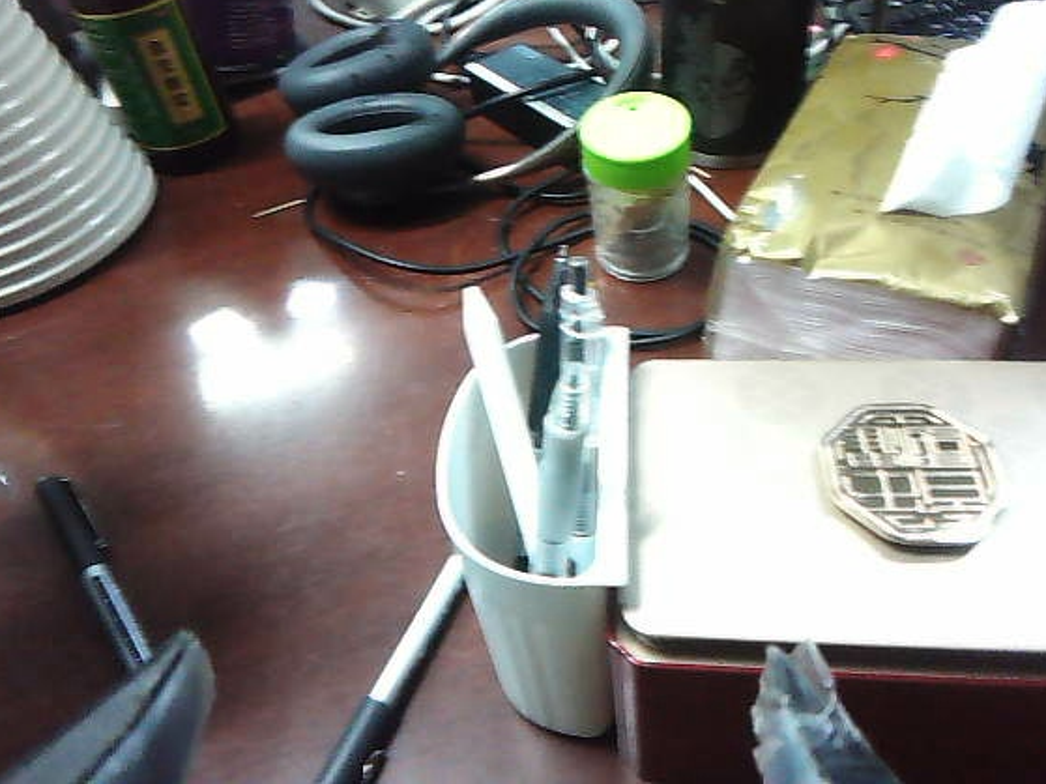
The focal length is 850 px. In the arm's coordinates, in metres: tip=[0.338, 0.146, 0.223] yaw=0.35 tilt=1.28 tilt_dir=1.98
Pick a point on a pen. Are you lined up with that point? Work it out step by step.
Pen: pixel (87, 545)
Going straight down, the gripper lands: below the picture
Offset right in the picture ≈ -0.199 m
Offset up in the picture ≈ 0.140 m
Picture right, in the arm's axes = (cos(yaw), sin(yaw)) = (cos(0.35), sin(0.35)) = (0.939, 0.343)
Picture up, in the arm's axes = (-sin(yaw), cos(yaw)) = (-0.343, 0.939)
Move = offset right · picture right + offset up · picture up = -0.199 · (0.939, 0.343) + 0.140 · (-0.343, 0.939) = (-0.235, 0.063) m
New position = tip + move = (0.338, 0.146) + (-0.235, 0.063) = (0.103, 0.209) m
Distance to move = √((-0.235)² + 0.063²) = 0.243 m
Lined up (within 0.02 m)? 0.243 ≥ 0.02, so no
